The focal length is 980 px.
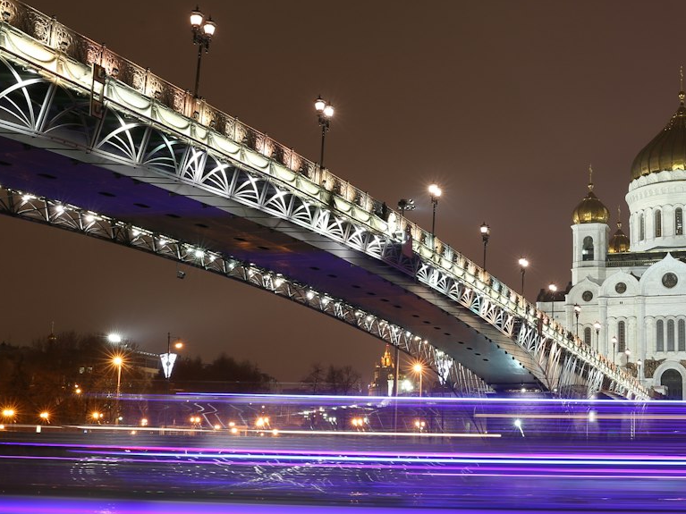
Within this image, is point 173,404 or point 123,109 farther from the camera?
point 173,404

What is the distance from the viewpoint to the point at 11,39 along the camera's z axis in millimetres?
23751

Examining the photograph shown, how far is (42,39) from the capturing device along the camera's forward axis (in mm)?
24982

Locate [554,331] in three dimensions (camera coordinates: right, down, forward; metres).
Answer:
(12.62, 4.42, 57.08)

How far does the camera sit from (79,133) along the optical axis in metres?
26.9

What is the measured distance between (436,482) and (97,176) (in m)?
17.8

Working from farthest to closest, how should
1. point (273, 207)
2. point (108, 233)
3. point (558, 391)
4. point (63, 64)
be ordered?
1. point (558, 391)
2. point (108, 233)
3. point (273, 207)
4. point (63, 64)

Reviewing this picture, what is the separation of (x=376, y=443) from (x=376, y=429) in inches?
585

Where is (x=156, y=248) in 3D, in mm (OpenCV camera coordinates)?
(-7500, -285, 41566)

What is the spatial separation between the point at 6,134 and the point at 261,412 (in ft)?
64.0

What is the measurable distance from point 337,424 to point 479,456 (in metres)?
29.2

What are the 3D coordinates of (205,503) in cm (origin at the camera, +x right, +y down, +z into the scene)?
(-216, 394, 1585)

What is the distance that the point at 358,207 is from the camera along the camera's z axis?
37070mm

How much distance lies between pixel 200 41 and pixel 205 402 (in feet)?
48.5

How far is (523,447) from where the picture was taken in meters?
20.7

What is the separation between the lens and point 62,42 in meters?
25.5

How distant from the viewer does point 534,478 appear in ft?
45.8

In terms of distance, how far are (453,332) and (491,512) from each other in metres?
40.8

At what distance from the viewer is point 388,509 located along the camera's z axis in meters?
13.7

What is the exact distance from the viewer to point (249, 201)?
105 ft

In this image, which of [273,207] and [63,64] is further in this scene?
[273,207]

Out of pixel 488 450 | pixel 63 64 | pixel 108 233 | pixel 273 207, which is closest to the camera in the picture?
pixel 488 450

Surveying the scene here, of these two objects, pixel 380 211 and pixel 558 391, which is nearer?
pixel 380 211
